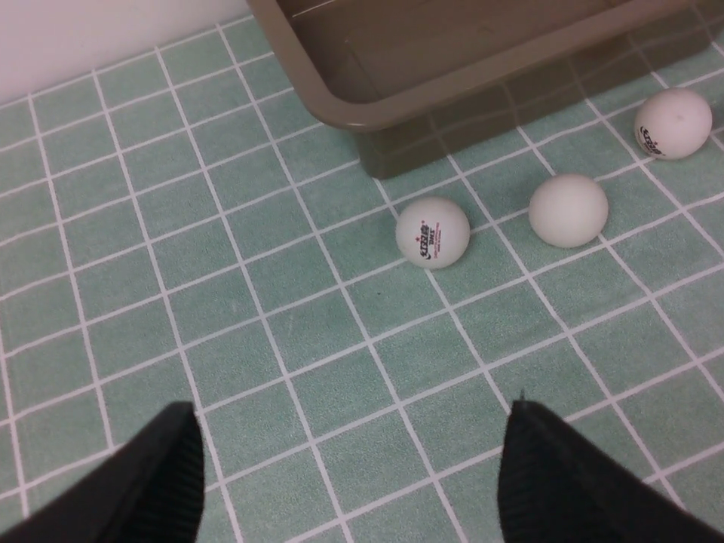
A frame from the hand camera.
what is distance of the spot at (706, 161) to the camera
Around 0.417 m.
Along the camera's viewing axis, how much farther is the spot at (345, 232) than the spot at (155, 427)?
Around 0.309 m.
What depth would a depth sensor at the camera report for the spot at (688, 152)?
Around 0.397 m.
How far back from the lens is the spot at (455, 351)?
Around 0.366 m.
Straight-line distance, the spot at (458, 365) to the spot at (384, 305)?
Around 0.054 m.
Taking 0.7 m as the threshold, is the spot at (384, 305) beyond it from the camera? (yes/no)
No.
